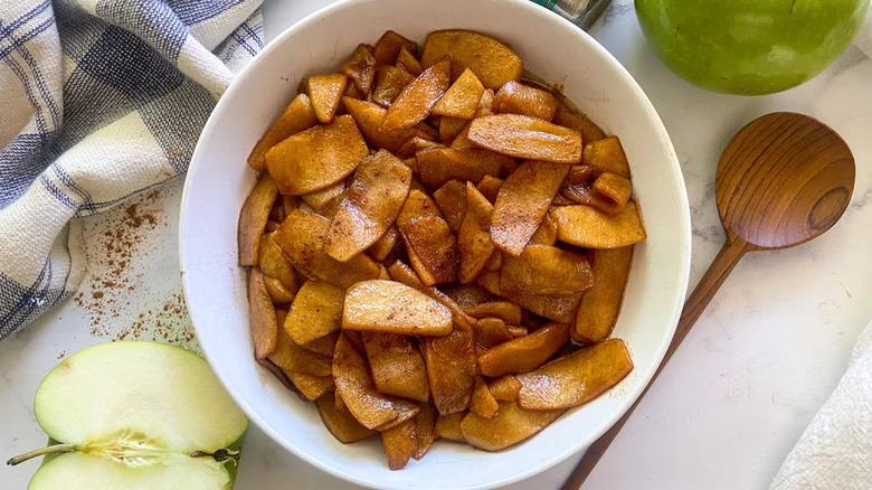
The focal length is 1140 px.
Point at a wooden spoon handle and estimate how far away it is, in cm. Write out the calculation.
Pixel: (681, 332)
Edge pixels: (571, 489), (741, 241)
Apparent span = sqrt((741 - 571)^2 + (489 - 241)^2) = 301 px
Real span: about 11.7 cm
Distance = focal length * real span / apparent span = 1140 * 11.7 / 301 = 44.3 cm
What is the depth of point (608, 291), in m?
0.411
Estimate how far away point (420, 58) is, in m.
0.424
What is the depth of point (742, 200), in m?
0.443
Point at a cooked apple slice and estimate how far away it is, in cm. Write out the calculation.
Pixel: (575, 377)
Edge pixels: (518, 401), (628, 355)
Apparent span = sqrt((628 - 518)^2 + (401 - 355)^2) = 119 px
Real span: about 4.3 cm
Distance = focal length * real span / apparent span = 1140 * 4.3 / 119 = 41.2 cm
